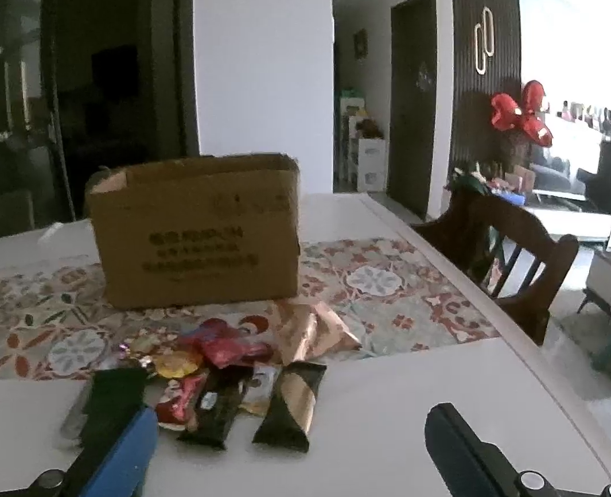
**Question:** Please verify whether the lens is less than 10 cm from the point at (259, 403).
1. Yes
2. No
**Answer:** 2

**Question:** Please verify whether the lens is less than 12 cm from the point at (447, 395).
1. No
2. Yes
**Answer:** 1

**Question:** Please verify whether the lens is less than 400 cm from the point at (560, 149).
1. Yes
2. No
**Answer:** 1

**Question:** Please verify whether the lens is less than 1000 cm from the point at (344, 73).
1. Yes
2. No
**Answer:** 1

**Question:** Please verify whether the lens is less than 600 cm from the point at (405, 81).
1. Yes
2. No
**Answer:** 1

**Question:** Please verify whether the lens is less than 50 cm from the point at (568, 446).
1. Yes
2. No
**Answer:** 1

